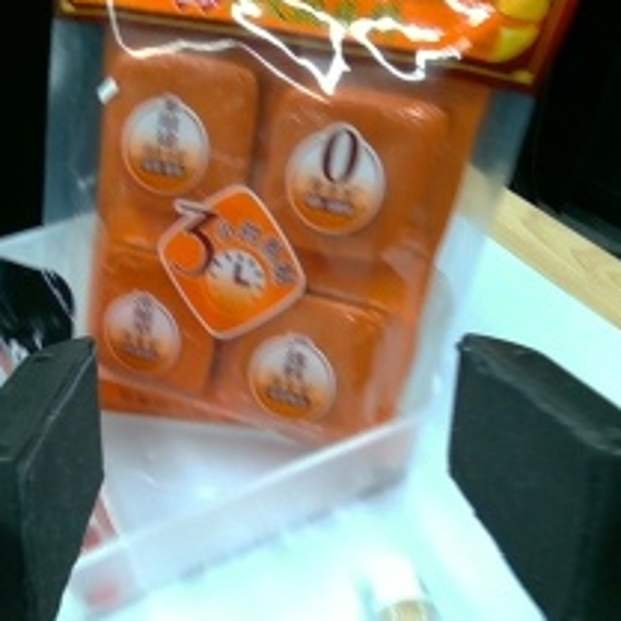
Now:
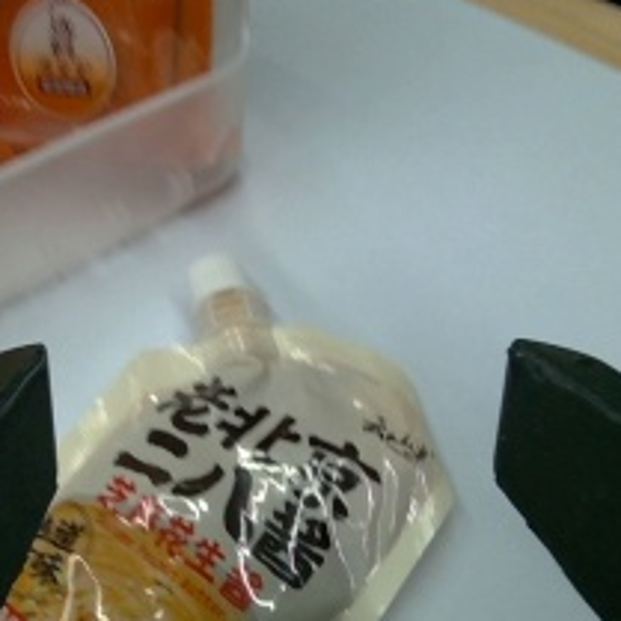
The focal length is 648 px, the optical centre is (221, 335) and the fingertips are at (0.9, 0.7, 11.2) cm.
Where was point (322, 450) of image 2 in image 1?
out of view
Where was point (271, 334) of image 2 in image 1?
out of view
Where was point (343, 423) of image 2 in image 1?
out of view
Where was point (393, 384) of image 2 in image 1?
out of view
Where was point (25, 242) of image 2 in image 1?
[243, 521]
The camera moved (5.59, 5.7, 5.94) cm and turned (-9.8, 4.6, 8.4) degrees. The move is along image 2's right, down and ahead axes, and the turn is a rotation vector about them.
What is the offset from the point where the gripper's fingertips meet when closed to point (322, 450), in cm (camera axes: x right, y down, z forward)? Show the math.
In image 1: out of view, so can't triangulate
Depth by eye: about 15.6 cm
Right of the camera = (x - centre x) * depth / focal length = (322 - 221) * 15.6 / 648 = 2.4 cm
Down from the camera = (y - centre y) * depth / focal length = (450 - 335) * 15.6 / 648 = 2.8 cm
Offset = (right, down, depth) - fingertips = (2.4, 2.8, 15.6) - (0.9, 0.7, 11.2) = (1.5, 2.1, 4.4) cm
Would the fingertips close on that exact spot? no
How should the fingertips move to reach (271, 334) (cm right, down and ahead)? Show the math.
In image 1: out of view, so can't triangulate
Depth by eye: about 18.6 cm
Right of the camera = (x - centre x) * depth / focal length = (271 - 221) * 18.6 / 648 = 1.4 cm
Down from the camera = (y - centre y) * depth / focal length = (334 - 335) * 18.6 / 648 = 0.0 cm
Offset = (right, down, depth) - fingertips = (1.4, 0.0, 18.6) - (0.9, 0.7, 11.2) = (0.5, -0.7, 7.4) cm
Would the fingertips close on that exact spot? no
